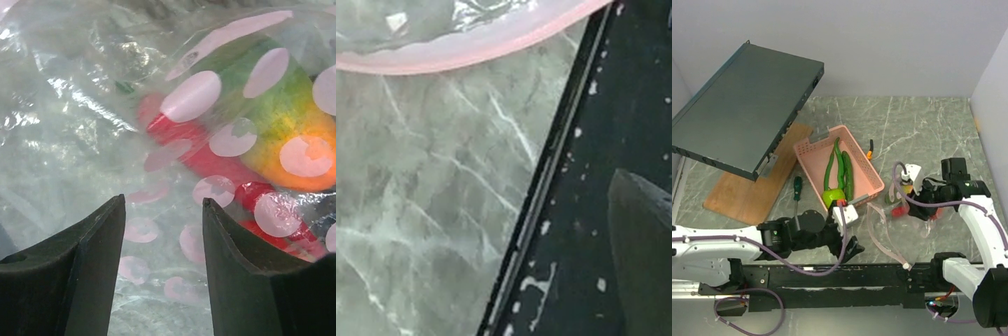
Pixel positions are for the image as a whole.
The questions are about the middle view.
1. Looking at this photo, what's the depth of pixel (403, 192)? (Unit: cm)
27
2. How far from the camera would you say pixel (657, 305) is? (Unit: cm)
12
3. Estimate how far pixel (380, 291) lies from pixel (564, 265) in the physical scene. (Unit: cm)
7
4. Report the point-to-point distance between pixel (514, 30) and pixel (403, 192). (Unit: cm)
7
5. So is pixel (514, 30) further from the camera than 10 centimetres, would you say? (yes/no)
yes
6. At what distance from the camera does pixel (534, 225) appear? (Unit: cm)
28
